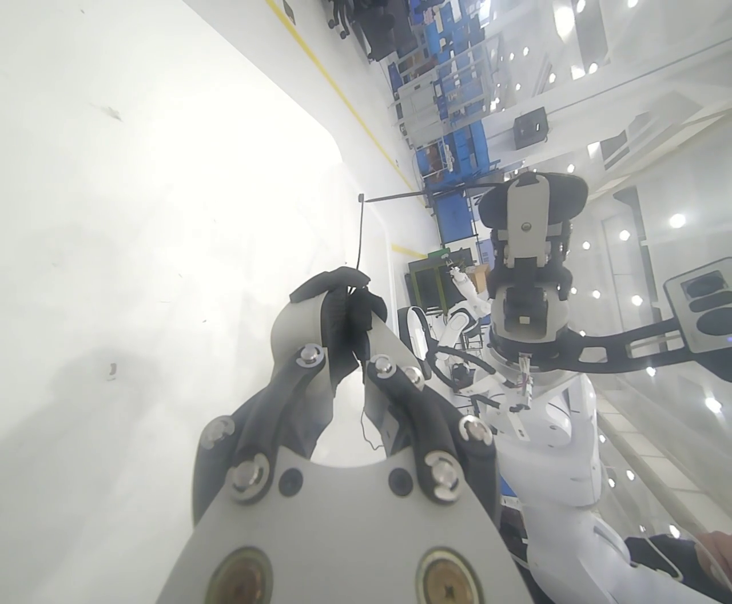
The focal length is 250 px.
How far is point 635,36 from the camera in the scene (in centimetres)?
458.0

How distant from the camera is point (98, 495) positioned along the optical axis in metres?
0.165

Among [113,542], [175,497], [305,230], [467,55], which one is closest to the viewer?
[113,542]

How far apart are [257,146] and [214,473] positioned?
0.418 m

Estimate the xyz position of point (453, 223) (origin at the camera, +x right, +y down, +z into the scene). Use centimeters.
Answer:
(259.3, -196.4, 654.4)

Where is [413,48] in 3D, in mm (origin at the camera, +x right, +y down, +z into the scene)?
(1256, -5132, 5208)

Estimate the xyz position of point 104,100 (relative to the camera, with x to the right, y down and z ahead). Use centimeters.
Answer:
(-20.8, -16.7, 21.4)

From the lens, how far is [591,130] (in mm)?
5532

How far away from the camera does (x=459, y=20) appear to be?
5036 millimetres

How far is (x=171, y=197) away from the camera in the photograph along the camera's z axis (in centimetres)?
24.8

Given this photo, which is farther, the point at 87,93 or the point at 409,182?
the point at 409,182

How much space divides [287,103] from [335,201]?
0.191 meters

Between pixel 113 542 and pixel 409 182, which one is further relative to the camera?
pixel 409 182

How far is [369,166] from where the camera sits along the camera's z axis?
2.976 metres

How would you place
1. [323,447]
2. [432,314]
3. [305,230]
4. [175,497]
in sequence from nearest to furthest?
[175,497] → [323,447] → [305,230] → [432,314]

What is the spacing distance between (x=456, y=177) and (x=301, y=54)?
5.086m

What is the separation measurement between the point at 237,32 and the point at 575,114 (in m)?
7.245

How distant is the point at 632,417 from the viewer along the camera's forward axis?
5.812 meters

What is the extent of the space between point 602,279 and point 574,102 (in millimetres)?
3914

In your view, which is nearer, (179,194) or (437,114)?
(179,194)

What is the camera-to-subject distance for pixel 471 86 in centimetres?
481.1

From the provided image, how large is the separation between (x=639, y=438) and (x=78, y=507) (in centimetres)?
905.9

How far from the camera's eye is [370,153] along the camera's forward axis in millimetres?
3040
